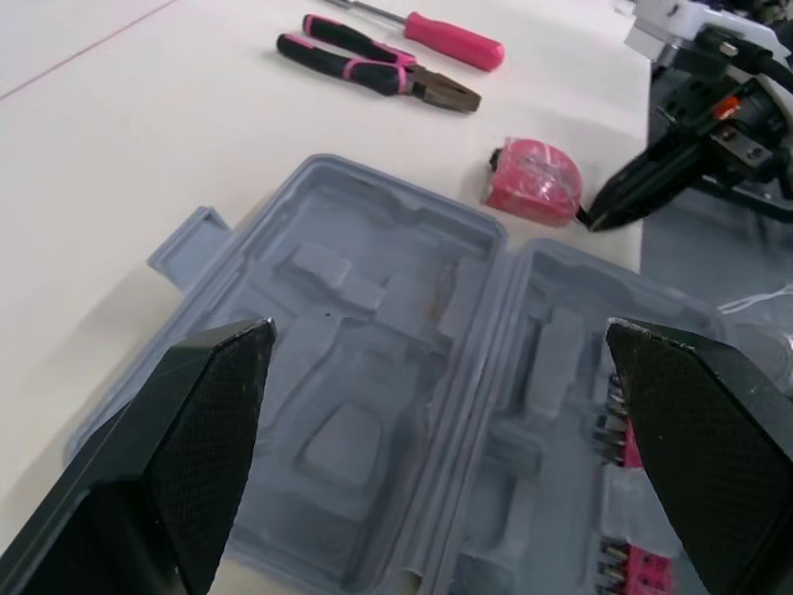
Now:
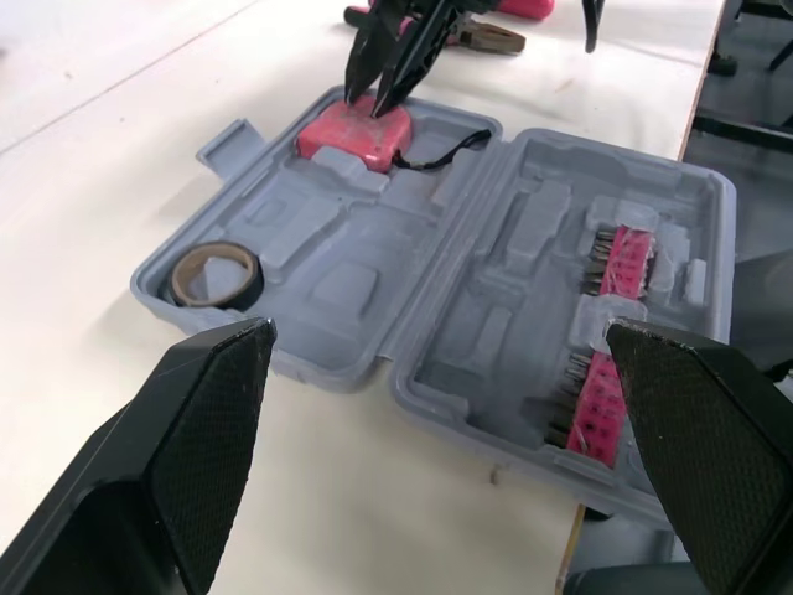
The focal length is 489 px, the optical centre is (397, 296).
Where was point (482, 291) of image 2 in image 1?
[500, 453]
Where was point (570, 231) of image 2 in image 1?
[583, 369]
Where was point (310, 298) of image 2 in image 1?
[305, 465]
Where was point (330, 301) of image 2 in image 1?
[330, 471]
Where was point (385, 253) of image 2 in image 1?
[388, 397]
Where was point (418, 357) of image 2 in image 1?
[449, 566]
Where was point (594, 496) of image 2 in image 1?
out of view
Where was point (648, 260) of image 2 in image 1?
hidden
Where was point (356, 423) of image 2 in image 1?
out of view
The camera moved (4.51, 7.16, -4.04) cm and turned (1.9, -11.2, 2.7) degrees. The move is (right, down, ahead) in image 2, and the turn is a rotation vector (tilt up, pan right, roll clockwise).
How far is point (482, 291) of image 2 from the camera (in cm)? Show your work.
Match in image 1: (500, 453)
Lens distortion: small
Without the rotation = (500, 453) rotated by (-1.9, 11.2, -2.7) degrees = (616, 474)
Parallax in y = 474 - 291 = 183 px
Pixels from centre = 474 - 296 = 178 px
Depth = (focal length * move down - pixels from centre * move ahead) / parallax = (489 * 7.16 - 178 * (-4.04)) / 183 = (3501.24 - (-719.12)) / 183 = 4220.36 / 183 = 23.1 cm
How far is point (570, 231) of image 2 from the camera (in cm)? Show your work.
Match in image 1: (583, 369)
Lens distortion: small
Without the rotation = (583, 369) rotated by (-1.9, 11.2, -2.7) degrees = (708, 382)
Parallax in y = 382 - 231 = 151 px
Pixels from centre = 382 - 296 = 86 px
Depth = (focal length * move down - pixels from centre * move ahead) / parallax = (489 * 7.16 - 86 * (-4.04)) / 151 = (3501.24 - (-347.44)) / 151 = 3848.68 / 151 = 25.5 cm
